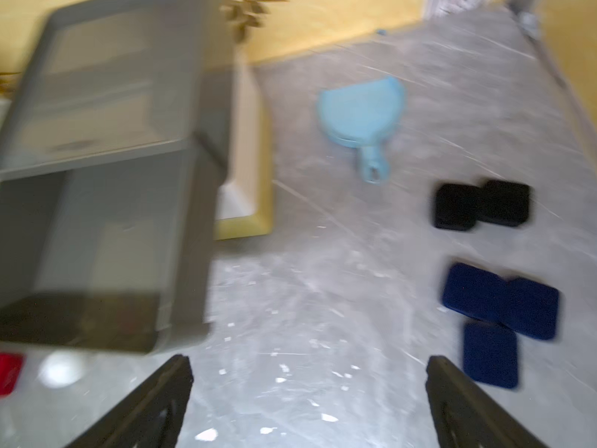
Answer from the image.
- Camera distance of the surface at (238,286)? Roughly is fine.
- About 38 centimetres.
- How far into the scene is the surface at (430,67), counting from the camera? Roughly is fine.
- About 44 centimetres.
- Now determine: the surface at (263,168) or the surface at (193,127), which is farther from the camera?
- The surface at (263,168).
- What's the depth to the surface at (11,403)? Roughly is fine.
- About 39 centimetres.
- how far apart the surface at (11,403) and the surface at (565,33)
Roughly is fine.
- About 103 centimetres.
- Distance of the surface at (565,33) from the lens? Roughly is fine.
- About 40 centimetres.
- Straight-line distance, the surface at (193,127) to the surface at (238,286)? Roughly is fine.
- About 23 centimetres.
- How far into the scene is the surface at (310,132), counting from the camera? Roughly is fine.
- About 44 centimetres.
